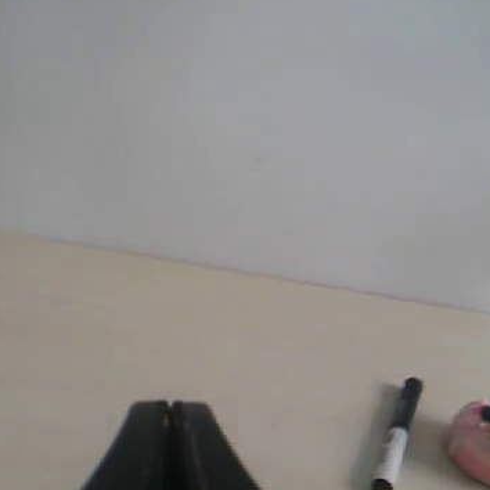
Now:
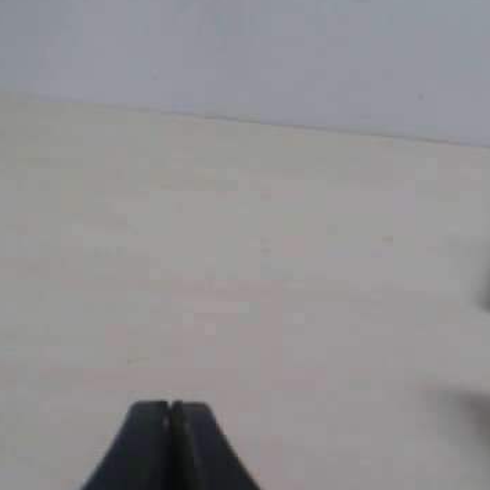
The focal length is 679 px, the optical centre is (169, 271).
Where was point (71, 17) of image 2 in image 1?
out of view
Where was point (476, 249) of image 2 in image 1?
[351, 419]
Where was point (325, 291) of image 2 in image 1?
hidden
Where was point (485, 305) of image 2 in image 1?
[350, 485]
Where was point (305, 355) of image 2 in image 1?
out of view
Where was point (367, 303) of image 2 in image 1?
hidden
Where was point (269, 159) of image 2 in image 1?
[175, 307]
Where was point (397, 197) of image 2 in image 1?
[288, 355]
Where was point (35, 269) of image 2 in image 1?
out of view
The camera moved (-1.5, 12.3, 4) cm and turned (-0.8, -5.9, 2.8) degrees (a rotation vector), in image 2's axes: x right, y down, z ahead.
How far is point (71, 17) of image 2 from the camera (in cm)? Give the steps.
In image 1: out of view, so can't triangulate
Depth ≈ 62.1 cm
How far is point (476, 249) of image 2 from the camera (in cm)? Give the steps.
In image 1: (351, 419)
Lens distortion: small
Without the rotation = (351, 419) rotated by (0.8, 5.9, -2.8) degrees = (435, 403)
Shift in y = 403 - 249 = 154 px
Pixels from centre = 403 - 271 = 132 px
Depth = (focal length * move down - pixels from centre * move ahead) / shift = (679 * 12.3 - 132 * 4) / 154 = (8351.7 - 528) / 154 = 7823.7 / 154 = 50.8 cm
